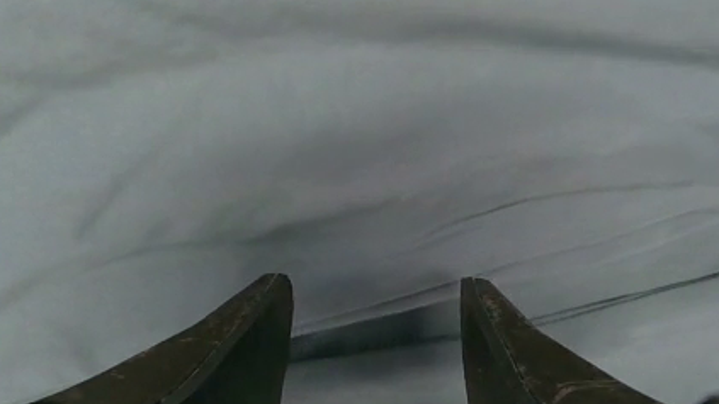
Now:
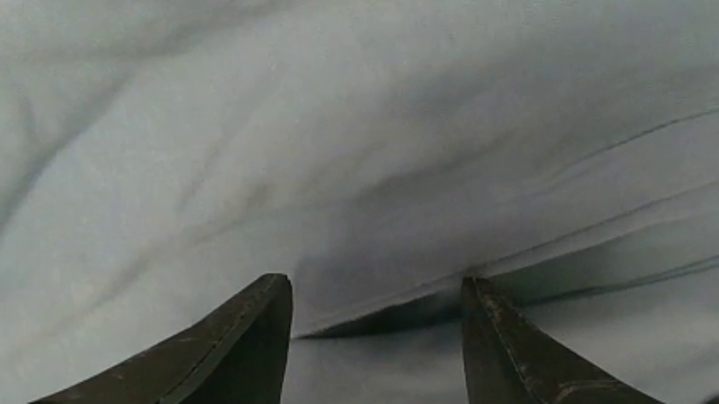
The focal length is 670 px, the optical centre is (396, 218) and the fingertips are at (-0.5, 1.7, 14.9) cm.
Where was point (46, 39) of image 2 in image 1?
out of view
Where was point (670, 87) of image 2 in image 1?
[528, 171]
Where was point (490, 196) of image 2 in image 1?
[374, 248]
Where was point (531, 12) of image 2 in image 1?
[421, 98]
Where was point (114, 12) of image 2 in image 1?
[44, 41]
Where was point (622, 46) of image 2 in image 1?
[493, 135]
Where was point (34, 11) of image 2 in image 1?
out of view
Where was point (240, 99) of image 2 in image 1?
[152, 137]
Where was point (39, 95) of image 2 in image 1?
out of view
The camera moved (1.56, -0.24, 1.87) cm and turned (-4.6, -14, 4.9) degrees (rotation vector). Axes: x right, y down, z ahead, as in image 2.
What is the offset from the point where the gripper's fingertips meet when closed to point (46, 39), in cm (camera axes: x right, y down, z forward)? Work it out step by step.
Same point in image 1: out of view, so can't triangulate
Depth ≈ 15.0 cm
Right of the camera = (x − centre x) × depth / focal length = (46 − 396) × 15.0 / 670 = -7.8 cm
Down from the camera = (y − centre y) × depth / focal length = (39 − 218) × 15.0 / 670 = -4.0 cm
From the fingertips = (right, down, depth) − fingertips = (-7.8, -4.0, 15.0) − (-0.5, 1.7, 14.9) = (-7.3, -5.7, 0.1) cm
Between the fingers? no
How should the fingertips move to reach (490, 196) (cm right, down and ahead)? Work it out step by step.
Same point in image 1: (374, 248)
Lens distortion: small
With the camera's turn undone = (374, 248) rotated by (4.6, 14, -4.9) degrees = (540, 189)
Shift in x = 540 − 490 = 50 px
Pixels from centre = 540 − 396 = 144 px
Depth = (focal length × move right − pixels from centre × move ahead) / shift = (670 × 1.56 − 144 × 1.87) / 50 = (1045.2 − 269.28) / 50 = 775.92 / 50 = 15.5 cm
Right of the camera = (x − centre x) × depth / focal length = (490 − 396) × 15.5 / 670 = 2.2 cm
Down from the camera = (y − centre y) × depth / focal length = (196 − 218) × 15.5 / 670 = -0.5 cm
From the fingertips = (right, down, depth) − fingertips = (2.2, -0.5, 15.5) − (-0.5, 1.7, 14.9) = (2.7, -2.2, 0.6) cm
Between the fingers? no
